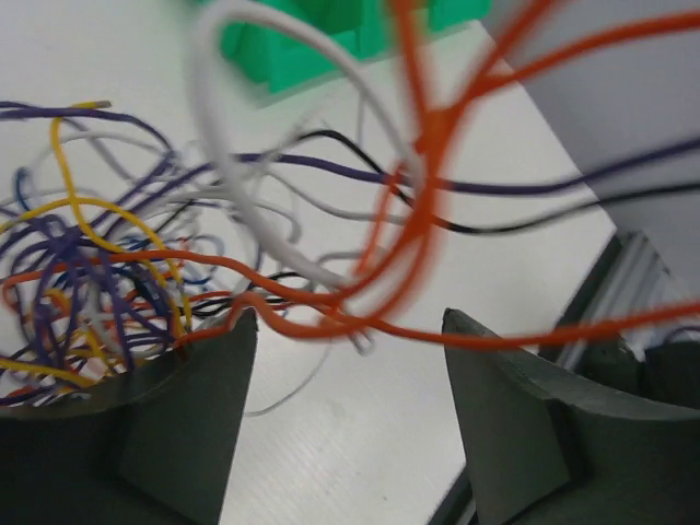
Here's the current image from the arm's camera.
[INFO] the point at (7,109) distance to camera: 26.6 centimetres
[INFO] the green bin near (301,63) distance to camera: 35.8 centimetres
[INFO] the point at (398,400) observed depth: 34.5 centimetres
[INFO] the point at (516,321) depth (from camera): 44.6 centimetres
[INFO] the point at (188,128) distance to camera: 32.4 centimetres
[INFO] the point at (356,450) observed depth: 31.5 centimetres
